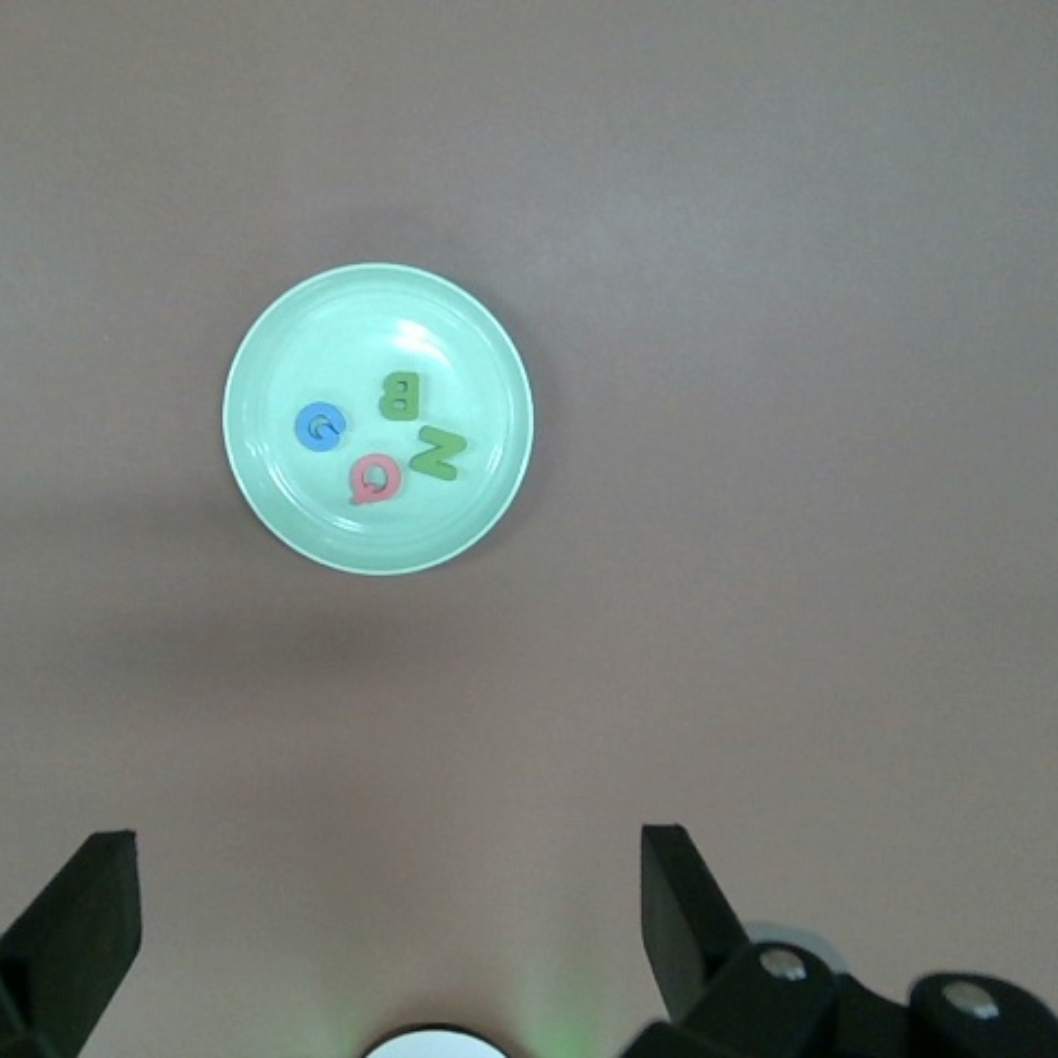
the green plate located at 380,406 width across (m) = 0.198
